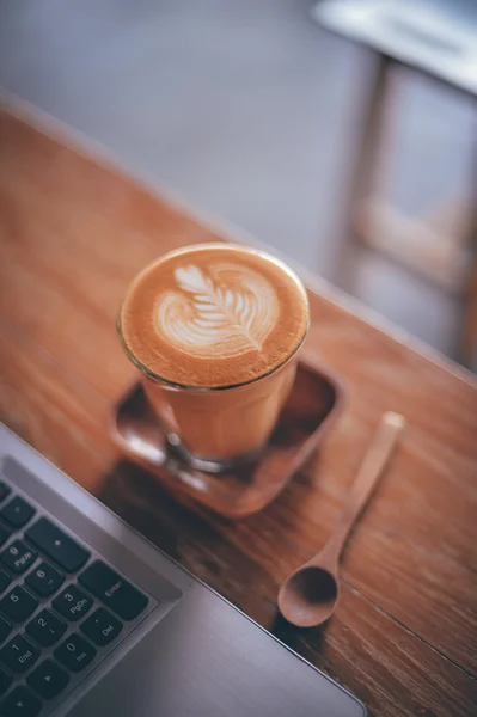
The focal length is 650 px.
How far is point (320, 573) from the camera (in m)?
0.464
